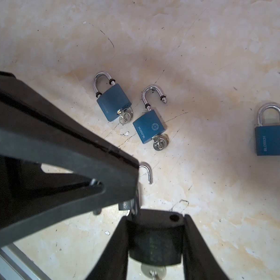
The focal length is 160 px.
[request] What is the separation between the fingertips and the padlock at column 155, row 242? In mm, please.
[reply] 12 mm
